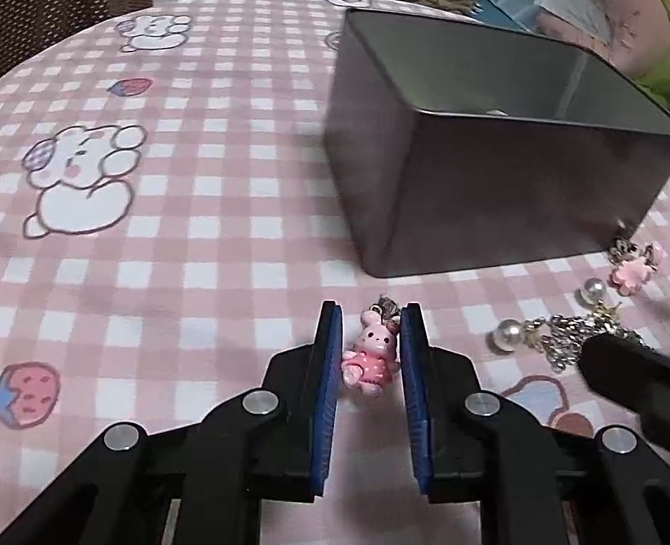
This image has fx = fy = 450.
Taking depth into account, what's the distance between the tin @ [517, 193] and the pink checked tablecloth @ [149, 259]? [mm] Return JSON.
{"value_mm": 132}
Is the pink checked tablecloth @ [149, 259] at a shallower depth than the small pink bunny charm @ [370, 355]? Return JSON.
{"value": false}
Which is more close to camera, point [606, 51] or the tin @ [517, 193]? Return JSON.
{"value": "tin @ [517, 193]"}
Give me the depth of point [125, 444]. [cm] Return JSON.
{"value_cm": 7.0}
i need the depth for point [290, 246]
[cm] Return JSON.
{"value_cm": 16.8}
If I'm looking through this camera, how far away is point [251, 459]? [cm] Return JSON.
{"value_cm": 7.3}
